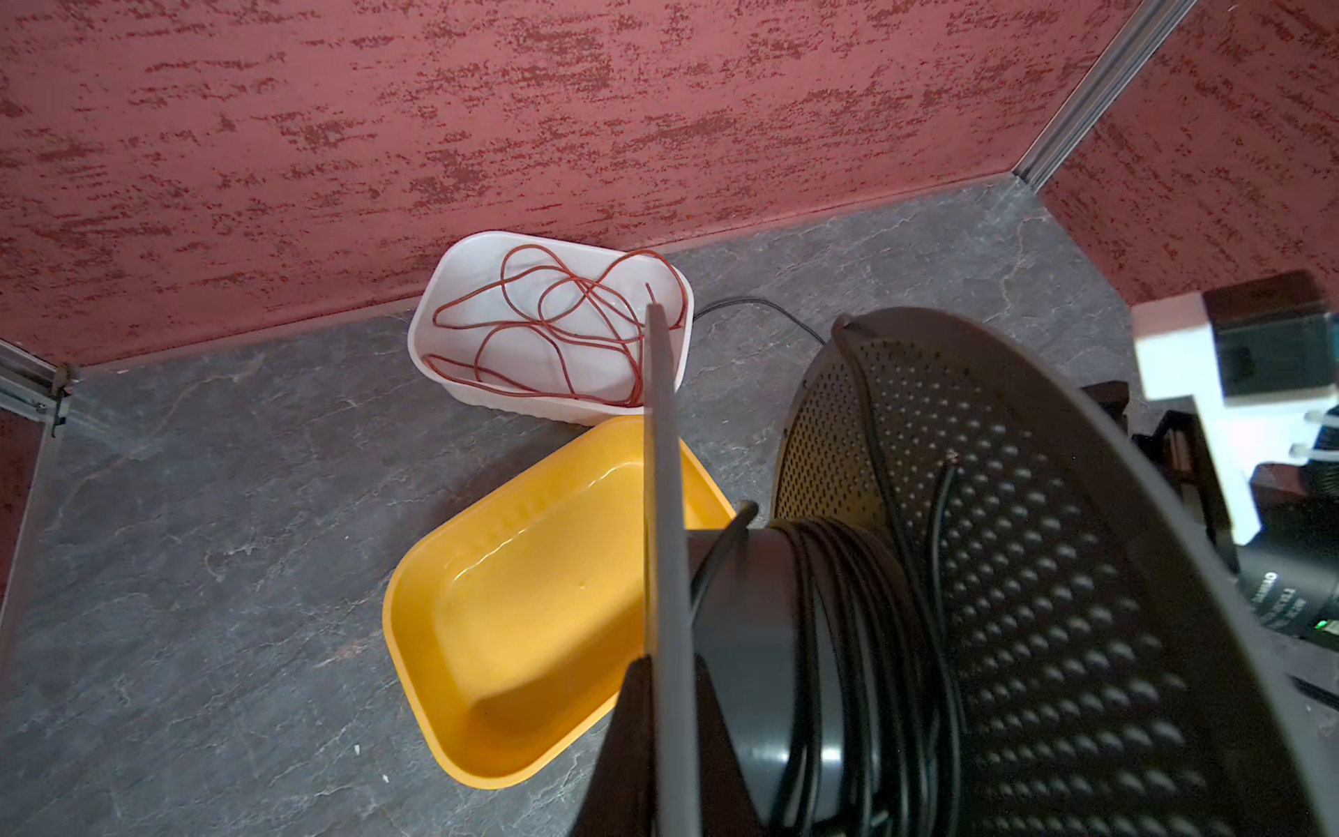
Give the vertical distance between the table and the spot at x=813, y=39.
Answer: 0.186 meters.
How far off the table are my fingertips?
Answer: 0.310 meters.
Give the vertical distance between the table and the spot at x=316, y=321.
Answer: 0.000 meters.
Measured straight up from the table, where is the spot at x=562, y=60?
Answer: 0.195 meters.
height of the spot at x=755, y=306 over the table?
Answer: 0.000 meters.
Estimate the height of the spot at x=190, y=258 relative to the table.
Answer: 0.078 meters.
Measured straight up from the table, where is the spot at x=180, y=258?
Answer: 0.080 meters.
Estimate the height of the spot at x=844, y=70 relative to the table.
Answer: 0.156 meters.
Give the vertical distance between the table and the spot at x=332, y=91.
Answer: 0.194 meters.
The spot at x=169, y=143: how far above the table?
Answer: 0.174 meters.
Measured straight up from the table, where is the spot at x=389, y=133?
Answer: 0.159 meters.
